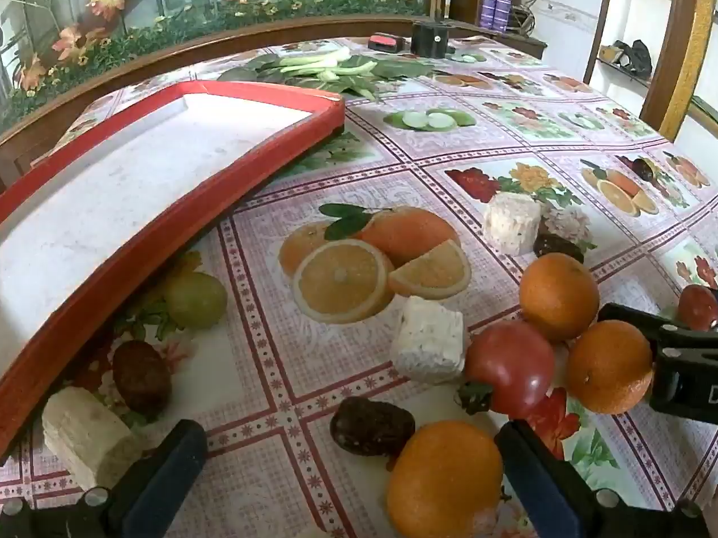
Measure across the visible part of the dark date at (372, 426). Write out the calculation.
Real span ≈ 1.9 cm
Edge pixels: (359, 456), (383, 401)
Apparent span = √((383 - 359)² + (456 - 401)²) = 60 px
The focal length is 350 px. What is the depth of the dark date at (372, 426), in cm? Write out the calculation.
Distance from the camera = focal length × real span / apparent span = 350 × 1.9 / 60 = 11.1 cm
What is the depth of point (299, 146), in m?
0.187
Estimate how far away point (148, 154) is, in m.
0.216
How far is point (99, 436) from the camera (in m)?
0.081
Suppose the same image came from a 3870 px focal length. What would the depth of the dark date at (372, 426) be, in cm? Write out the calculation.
Distance from the camera = focal length × real span / apparent span = 3870 × 1.9 / 60 = 122.5 cm
